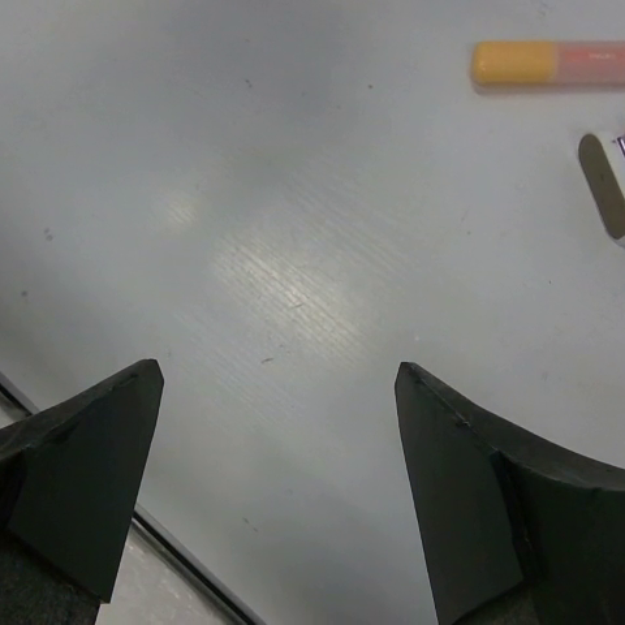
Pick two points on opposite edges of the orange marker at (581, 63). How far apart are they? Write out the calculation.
Real span ≈ 2.3 cm
Edge pixels: (581, 42), (581, 83)
Span in pixels = 83 - 42 = 41 px
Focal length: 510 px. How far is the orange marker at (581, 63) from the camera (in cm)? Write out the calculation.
Depth = focal length × real span / span in pixels = 510 × 2.3 / 41 = 28.6 cm
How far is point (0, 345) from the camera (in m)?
0.31
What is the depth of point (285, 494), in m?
0.28
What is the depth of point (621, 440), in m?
0.26
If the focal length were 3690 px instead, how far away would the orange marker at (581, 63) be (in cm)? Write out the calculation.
Depth = focal length × real span / span in pixels = 3690 × 2.3 / 41 = 207.0 cm
